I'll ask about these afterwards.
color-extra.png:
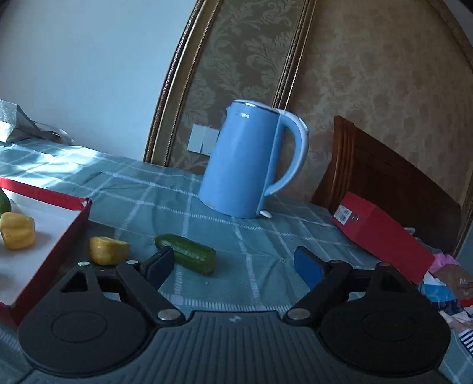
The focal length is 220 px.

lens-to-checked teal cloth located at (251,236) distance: 38.4 cm
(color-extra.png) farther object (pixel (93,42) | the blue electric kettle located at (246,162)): pixel (93,42)
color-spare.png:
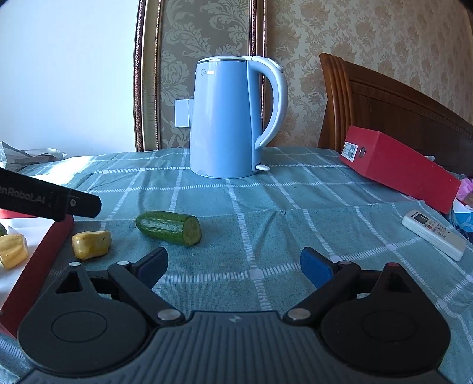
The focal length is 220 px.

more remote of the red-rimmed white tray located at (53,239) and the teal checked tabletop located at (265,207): the teal checked tabletop
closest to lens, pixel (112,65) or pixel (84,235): pixel (84,235)
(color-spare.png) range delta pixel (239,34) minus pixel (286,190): 19.8 cm
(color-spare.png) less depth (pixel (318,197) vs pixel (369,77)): pixel (318,197)
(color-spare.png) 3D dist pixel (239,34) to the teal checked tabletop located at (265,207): 59.4 cm
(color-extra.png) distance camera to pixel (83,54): 56.6 cm
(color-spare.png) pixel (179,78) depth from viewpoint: 60.2 cm
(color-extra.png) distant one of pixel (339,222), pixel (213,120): pixel (213,120)
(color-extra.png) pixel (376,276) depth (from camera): 7.6 cm
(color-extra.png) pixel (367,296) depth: 6.0 cm
